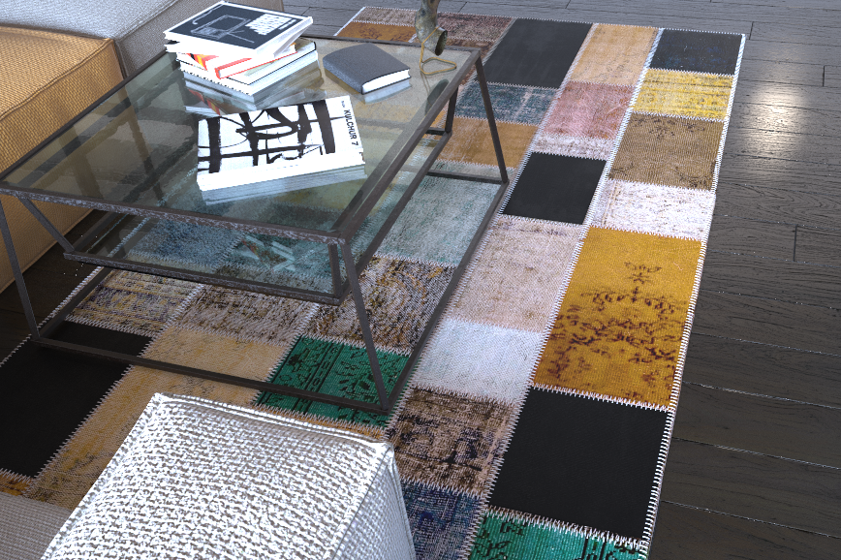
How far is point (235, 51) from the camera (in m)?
1.93
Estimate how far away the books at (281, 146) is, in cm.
168.2
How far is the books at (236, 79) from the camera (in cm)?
198.3
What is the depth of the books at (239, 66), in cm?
196.9
